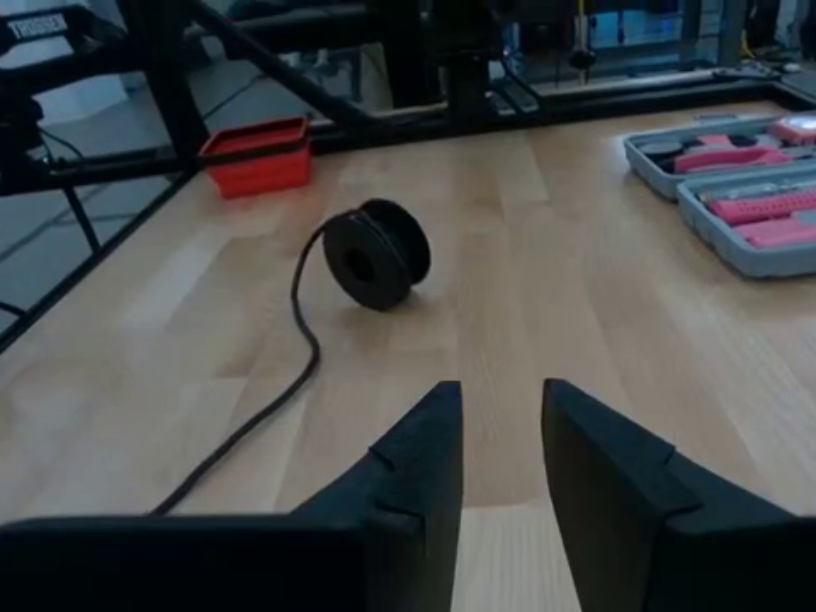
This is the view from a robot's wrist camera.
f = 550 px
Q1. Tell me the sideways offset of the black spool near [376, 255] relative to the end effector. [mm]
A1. 59 mm to the left.

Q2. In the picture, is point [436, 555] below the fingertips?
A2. Yep.

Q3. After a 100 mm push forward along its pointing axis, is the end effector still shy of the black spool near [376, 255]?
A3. Yep.

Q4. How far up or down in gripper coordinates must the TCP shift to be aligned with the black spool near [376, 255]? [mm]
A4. 37 mm down.

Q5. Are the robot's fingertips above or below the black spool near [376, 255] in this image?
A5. Below.

